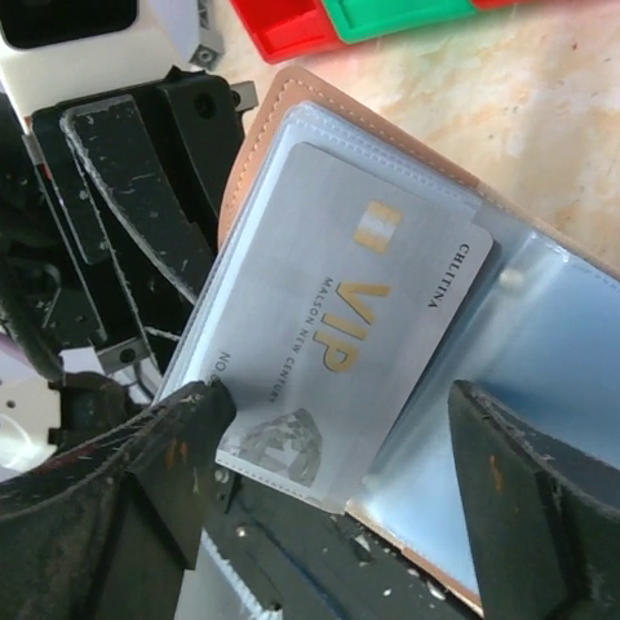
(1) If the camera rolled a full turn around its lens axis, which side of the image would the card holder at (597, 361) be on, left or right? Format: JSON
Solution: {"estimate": "right"}
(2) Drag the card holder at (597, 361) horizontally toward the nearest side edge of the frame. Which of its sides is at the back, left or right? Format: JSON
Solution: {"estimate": "left"}
